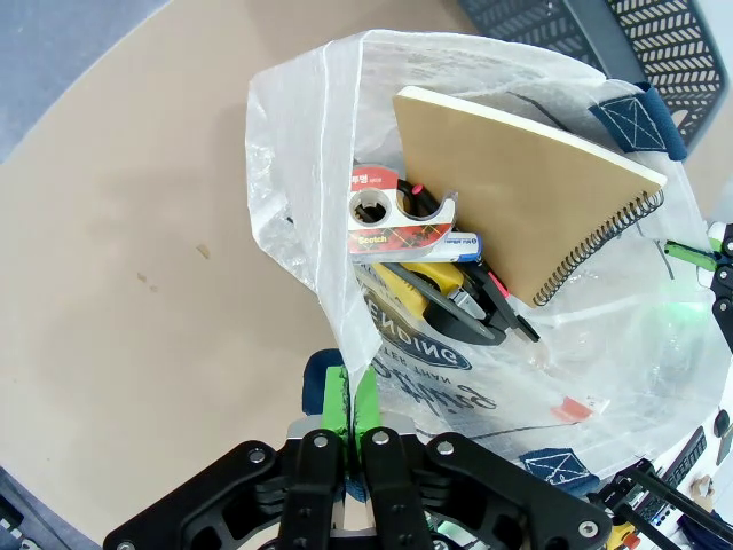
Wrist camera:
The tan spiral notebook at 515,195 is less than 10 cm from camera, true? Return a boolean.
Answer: false
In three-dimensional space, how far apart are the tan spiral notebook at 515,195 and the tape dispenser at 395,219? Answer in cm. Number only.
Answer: 7.8
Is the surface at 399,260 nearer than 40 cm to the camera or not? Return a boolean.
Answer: true
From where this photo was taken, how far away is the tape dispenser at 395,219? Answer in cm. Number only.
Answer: 26.4
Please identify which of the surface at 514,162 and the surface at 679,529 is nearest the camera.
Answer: surface at 514,162
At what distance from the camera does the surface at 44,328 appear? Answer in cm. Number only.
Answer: 30.0
